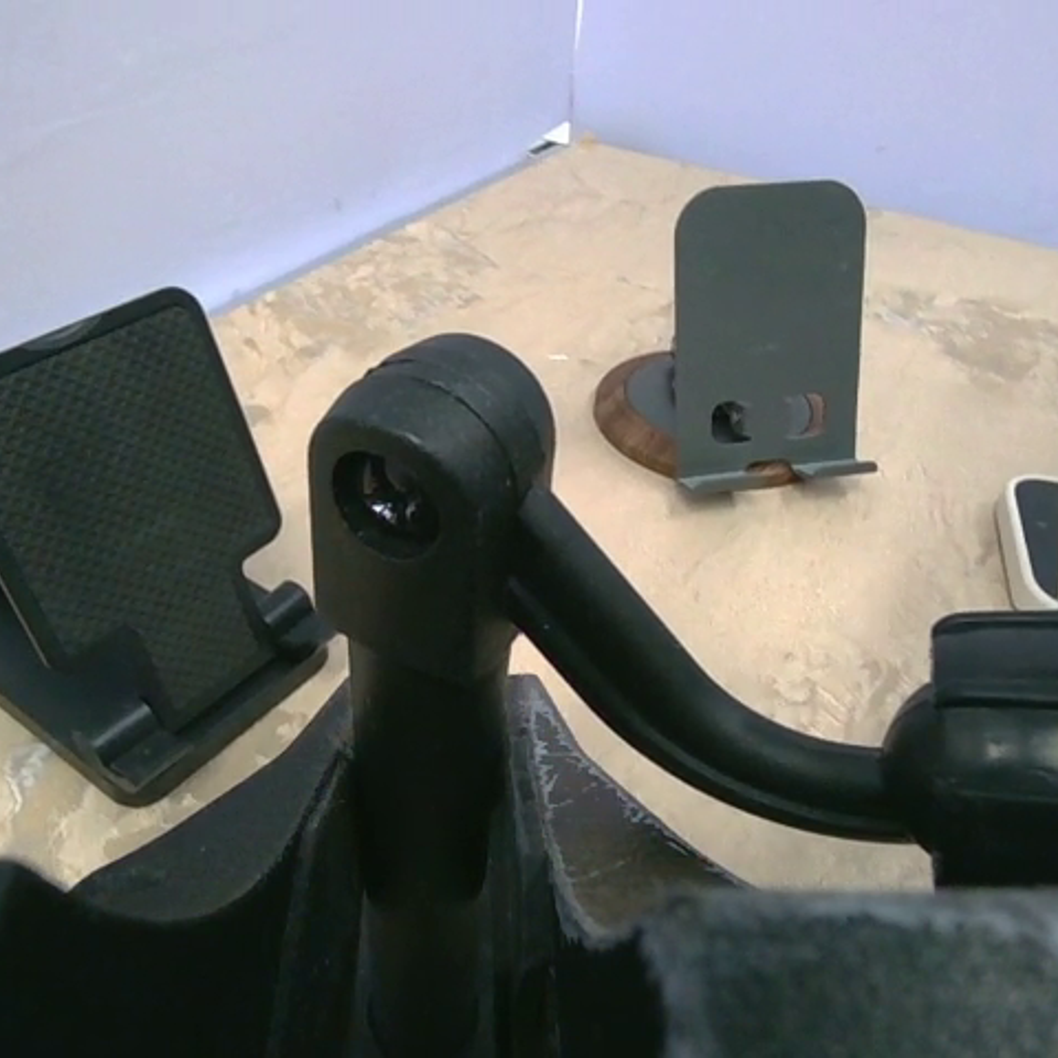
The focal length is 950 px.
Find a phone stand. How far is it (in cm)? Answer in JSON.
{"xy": [76, 594], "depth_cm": 20.6}
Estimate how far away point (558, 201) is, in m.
0.560
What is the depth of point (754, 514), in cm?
32.7
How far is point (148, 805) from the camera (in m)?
0.226
